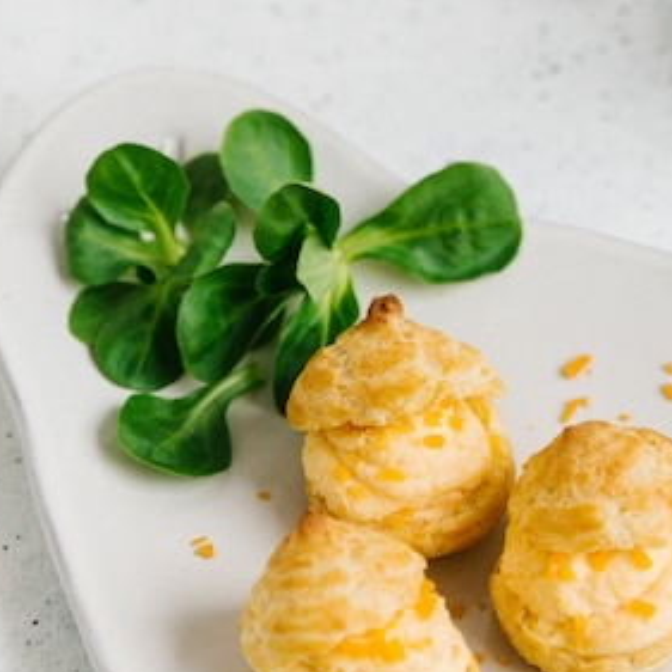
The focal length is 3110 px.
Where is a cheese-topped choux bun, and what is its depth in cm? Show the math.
Pixel: (402, 431)
Opposite edges: (340, 333), (474, 544)
Size in pixels = sqrt((474 - 340)^2 + (544 - 333)^2) = 250 px
Actual size ≈ 4.4 cm
Depth = focal length * actual size / size in pixels = 3110 * 4.4 / 250 = 54.7 cm
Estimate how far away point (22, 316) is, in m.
0.589
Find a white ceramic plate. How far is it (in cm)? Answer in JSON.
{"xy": [259, 503], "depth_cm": 57.1}
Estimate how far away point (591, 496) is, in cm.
53.5
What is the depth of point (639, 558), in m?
0.532
